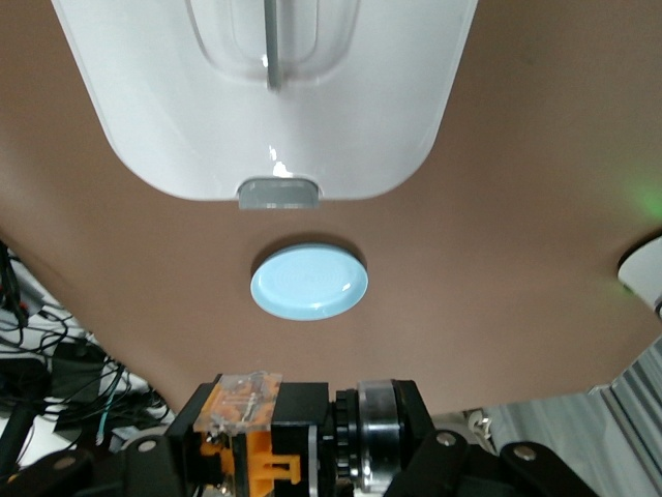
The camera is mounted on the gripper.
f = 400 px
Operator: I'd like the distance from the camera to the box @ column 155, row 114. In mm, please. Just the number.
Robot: 263
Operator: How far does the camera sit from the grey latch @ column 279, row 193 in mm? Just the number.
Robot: 316
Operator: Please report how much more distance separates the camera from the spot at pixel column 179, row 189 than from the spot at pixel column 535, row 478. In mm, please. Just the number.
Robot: 217
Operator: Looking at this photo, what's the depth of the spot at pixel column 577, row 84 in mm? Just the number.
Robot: 441
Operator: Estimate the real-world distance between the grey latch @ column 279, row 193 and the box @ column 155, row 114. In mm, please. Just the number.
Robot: 102
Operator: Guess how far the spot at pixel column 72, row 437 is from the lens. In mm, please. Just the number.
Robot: 908
